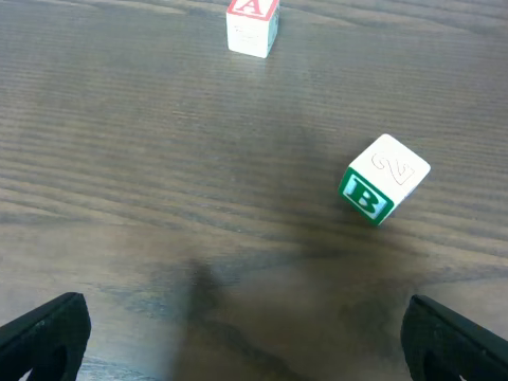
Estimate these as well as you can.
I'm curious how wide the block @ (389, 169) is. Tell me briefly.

A gripper closing on the block @ (389, 169) needs an opening of about 4.0 cm.

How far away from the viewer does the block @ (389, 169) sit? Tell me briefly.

The camera is separated from the block @ (389, 169) by 17.2 cm.

